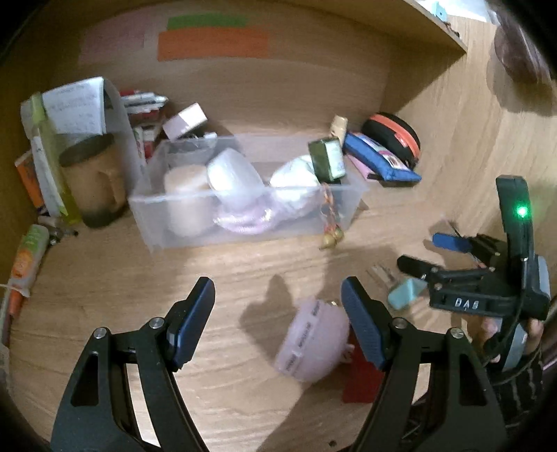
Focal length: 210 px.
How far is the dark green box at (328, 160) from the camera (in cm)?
24.9
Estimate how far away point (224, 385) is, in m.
0.123
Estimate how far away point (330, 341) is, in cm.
10.9
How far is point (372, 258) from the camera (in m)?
0.240
